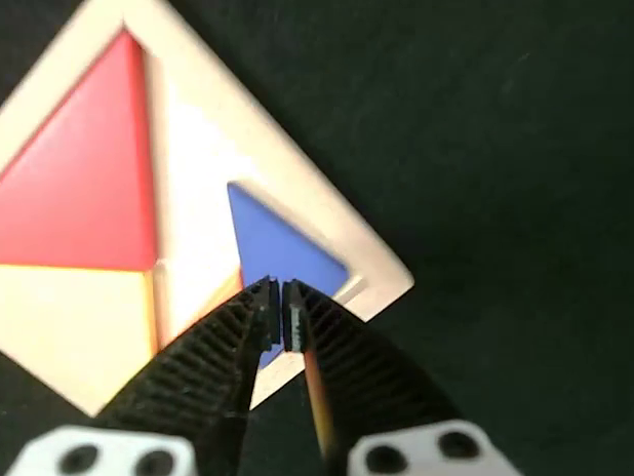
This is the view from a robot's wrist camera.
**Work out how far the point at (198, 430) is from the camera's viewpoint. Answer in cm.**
From the viewpoint of this photo, the point at (198, 430) is 8 centimetres away.

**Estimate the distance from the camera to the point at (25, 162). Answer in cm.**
Measured from the camera, the point at (25, 162) is 14 centimetres away.

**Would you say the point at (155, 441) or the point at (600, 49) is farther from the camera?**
Checking the point at (155, 441) against the point at (600, 49), the farther from the camera turns out to be the point at (600, 49).

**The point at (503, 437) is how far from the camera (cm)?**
The distance between the lens and the point at (503, 437) is 19 centimetres.

